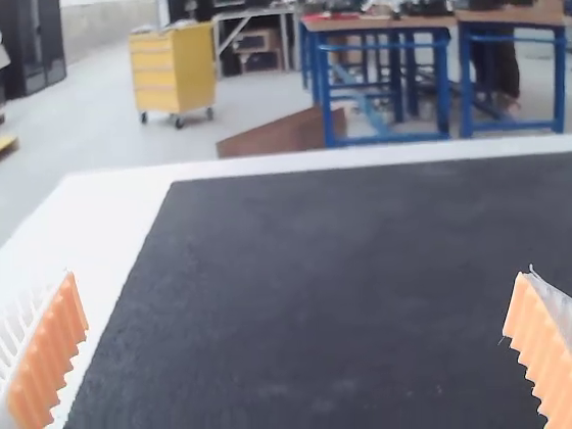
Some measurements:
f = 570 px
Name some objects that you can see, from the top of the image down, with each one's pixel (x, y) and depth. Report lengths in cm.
- cardboard box: [266, 40]; 673.4 cm
- blue workbench: [380, 41]; 342.7 cm
- cardboard box: [271, 60]; 682.9 cm
- yellow drawer cabinet: [174, 73]; 441.4 cm
- blue workbench: [478, 114]; 386.0 cm
- brown wooden board: [301, 131]; 318.5 cm

